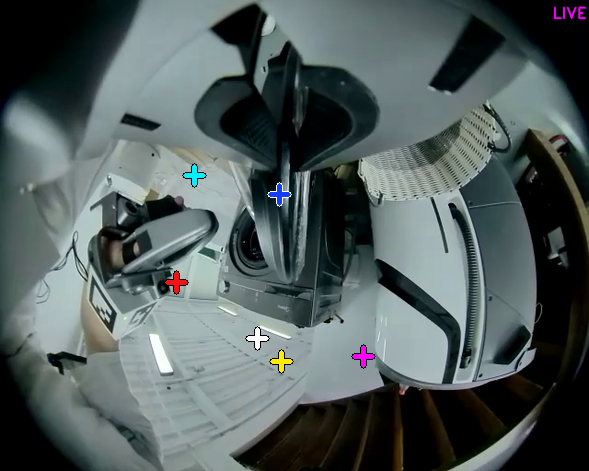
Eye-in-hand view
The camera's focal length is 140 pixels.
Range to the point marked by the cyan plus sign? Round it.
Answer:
Approximately 1.5 m.
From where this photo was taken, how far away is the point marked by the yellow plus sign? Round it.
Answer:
Somewhere near 2.4 m.
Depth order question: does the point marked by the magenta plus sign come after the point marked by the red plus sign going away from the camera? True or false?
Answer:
False.
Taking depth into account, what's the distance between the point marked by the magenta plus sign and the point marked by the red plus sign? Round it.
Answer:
Just about 6.1 m.
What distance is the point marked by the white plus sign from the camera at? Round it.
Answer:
That's 3.4 m.
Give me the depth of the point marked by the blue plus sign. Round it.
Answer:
Depth: 0.1 m.
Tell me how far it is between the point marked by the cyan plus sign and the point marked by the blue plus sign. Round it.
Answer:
I get 2.1 m.
